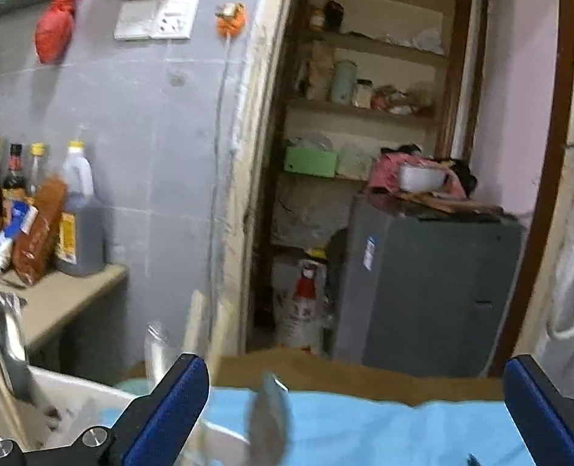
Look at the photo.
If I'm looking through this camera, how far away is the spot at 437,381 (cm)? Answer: About 43.2cm.
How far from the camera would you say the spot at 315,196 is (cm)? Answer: Its depth is about 196.5cm.
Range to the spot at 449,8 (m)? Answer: Depth: 1.694m.
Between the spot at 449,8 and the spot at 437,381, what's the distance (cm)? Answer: roughly 206.1cm
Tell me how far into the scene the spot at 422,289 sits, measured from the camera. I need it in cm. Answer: It's 108.1cm away.
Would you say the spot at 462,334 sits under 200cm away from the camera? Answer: yes
